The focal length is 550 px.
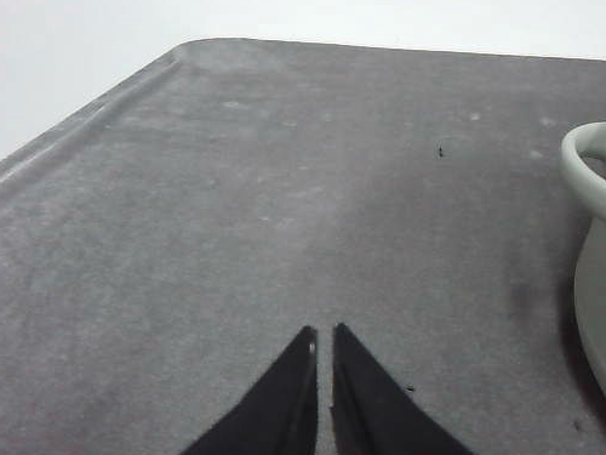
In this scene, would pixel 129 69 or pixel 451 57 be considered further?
pixel 129 69

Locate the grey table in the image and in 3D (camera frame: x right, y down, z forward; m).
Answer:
(292, 198), at (-0.008, -0.022, 0.409)

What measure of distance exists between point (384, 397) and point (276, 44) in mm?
722

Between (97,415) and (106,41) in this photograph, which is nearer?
(97,415)

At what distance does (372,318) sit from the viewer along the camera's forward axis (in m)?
0.303

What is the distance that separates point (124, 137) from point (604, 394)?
1.378 ft

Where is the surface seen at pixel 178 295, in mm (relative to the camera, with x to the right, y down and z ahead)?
(-71, 39, 324)

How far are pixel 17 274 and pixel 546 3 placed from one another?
620mm

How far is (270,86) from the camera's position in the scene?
2.016 ft

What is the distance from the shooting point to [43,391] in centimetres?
27.0

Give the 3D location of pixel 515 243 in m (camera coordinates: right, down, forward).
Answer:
(0.139, 0.010, 0.356)

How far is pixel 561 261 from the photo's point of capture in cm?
33.8

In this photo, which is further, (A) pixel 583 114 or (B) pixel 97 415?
(A) pixel 583 114

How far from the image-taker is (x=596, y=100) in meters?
0.558

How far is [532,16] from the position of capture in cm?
64.8

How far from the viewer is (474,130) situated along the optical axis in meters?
0.500

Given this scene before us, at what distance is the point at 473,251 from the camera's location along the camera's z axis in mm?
349

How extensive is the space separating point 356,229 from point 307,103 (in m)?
0.234
